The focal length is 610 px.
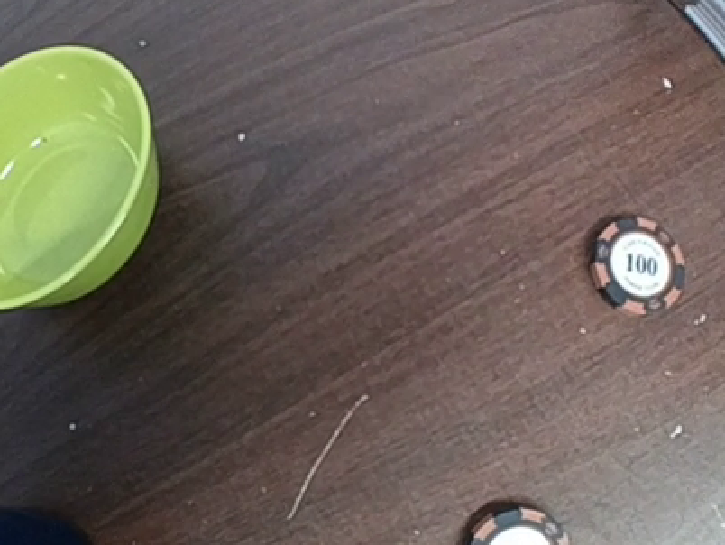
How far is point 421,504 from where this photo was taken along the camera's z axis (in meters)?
0.212

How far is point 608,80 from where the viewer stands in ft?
0.854

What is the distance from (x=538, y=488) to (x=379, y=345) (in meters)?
0.081

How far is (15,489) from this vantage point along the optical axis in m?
0.220

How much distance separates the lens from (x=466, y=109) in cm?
25.9

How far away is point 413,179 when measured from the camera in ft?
0.819

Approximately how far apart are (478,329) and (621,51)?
6.16 inches

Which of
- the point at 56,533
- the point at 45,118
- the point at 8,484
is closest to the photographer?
the point at 56,533

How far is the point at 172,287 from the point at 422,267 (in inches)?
4.03

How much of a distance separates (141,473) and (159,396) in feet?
0.106

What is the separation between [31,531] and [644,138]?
0.299 m

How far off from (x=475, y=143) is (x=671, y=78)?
0.109 m

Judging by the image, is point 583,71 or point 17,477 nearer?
point 17,477

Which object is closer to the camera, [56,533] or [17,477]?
[56,533]

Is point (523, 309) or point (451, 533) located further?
point (523, 309)

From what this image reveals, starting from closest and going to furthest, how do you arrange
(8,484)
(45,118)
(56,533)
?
1. (56,533)
2. (8,484)
3. (45,118)

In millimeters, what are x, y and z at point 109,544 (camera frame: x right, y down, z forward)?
(-102, 108, 212)

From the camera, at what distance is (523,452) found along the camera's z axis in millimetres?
215

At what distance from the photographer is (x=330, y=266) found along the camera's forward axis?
0.241m

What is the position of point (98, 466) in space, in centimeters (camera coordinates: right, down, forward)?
(-10.7, 7.8, 22.2)

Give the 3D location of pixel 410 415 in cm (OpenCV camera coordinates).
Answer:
(1.8, 5.3, 22.2)

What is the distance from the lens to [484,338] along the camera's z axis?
0.229m

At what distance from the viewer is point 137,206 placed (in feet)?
0.680
